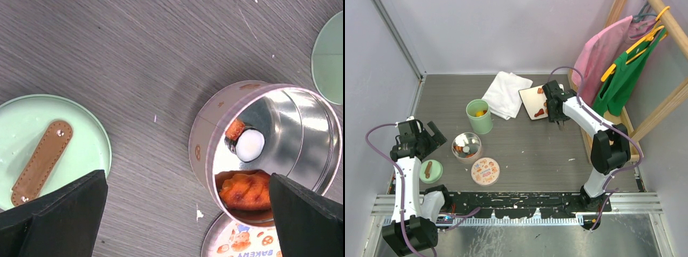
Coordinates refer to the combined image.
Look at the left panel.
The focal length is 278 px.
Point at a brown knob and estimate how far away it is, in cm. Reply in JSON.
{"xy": [41, 162], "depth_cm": 21.5}
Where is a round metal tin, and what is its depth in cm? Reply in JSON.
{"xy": [201, 144], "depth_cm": 24.8}
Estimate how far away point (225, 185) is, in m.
0.284
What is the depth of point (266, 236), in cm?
33.4
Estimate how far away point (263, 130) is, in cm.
29.9
